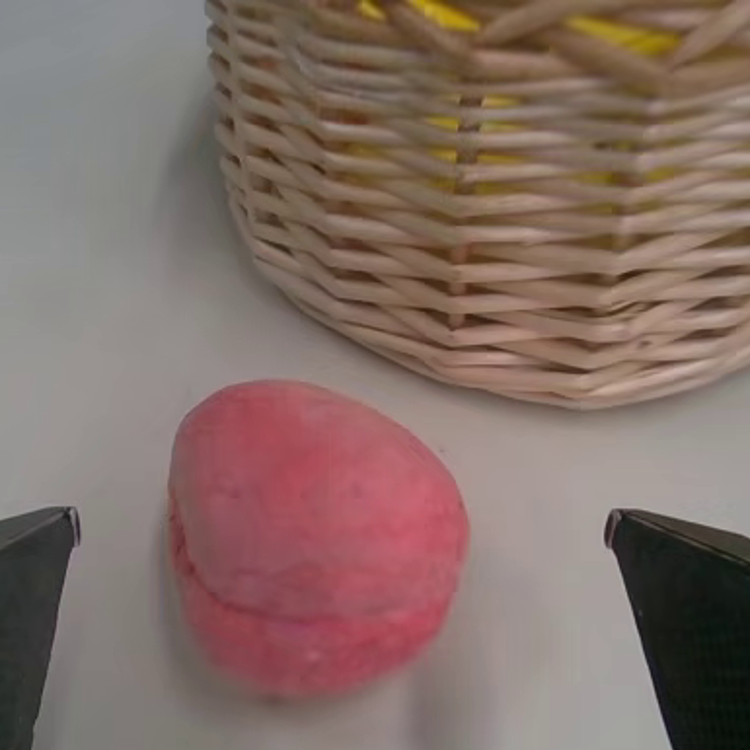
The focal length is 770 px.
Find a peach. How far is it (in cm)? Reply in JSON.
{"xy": [316, 536], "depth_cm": 13.1}
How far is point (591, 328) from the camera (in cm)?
18.4
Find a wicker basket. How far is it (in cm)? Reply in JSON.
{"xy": [554, 193], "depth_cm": 16.3}
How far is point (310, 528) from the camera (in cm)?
13.1
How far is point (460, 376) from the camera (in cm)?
20.8
